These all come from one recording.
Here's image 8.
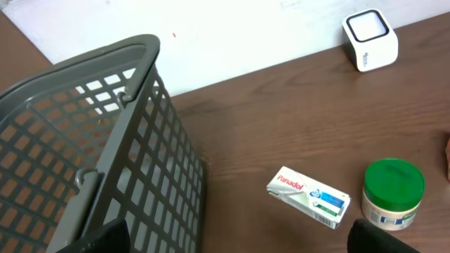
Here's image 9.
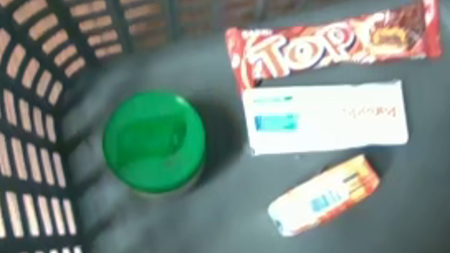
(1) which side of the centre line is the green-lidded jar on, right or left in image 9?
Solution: left
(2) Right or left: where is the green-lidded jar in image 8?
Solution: right
